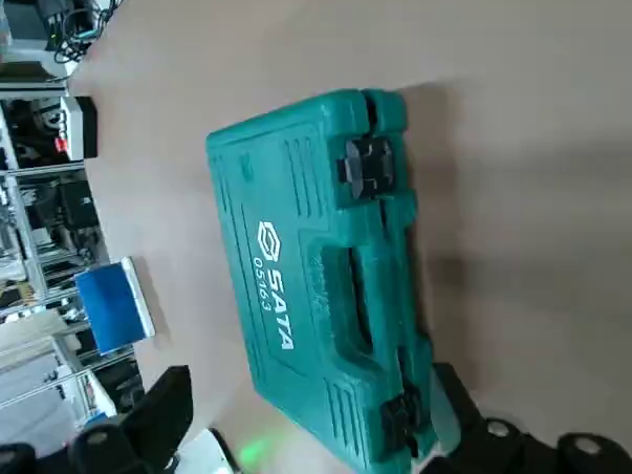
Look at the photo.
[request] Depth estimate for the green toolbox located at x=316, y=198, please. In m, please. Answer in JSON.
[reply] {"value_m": 0.327}
